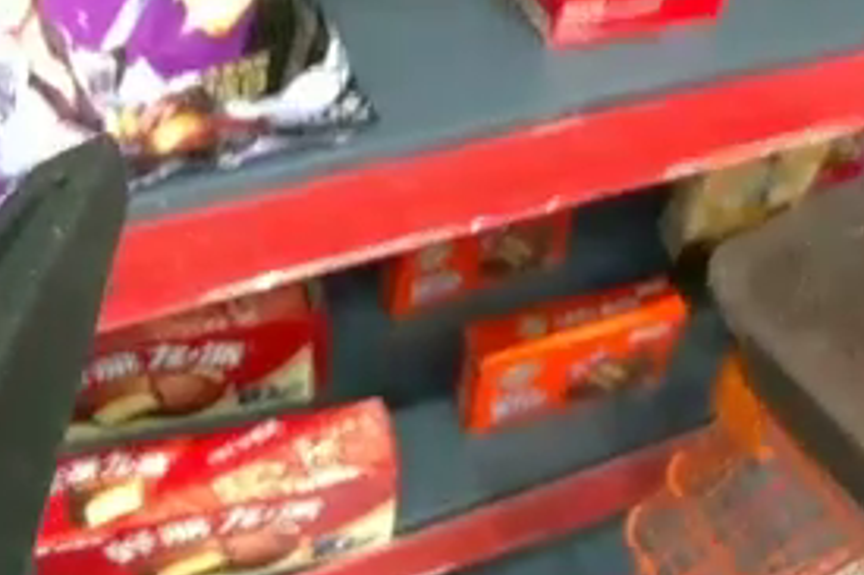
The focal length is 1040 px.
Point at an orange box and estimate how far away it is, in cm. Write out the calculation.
Position in the image: (573, 350)
Edge pixels: (463, 382), (684, 321)
Size in pixels = √((684 − 463)² + (382 − 321)²) = 229 px
Real size ≈ 18.2 cm
Depth = focal length × real size / size in pixels = 1040 × 18.2 / 229 = 82.7 cm
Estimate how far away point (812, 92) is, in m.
0.529
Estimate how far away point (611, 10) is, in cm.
49.5
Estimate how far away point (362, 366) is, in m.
0.849
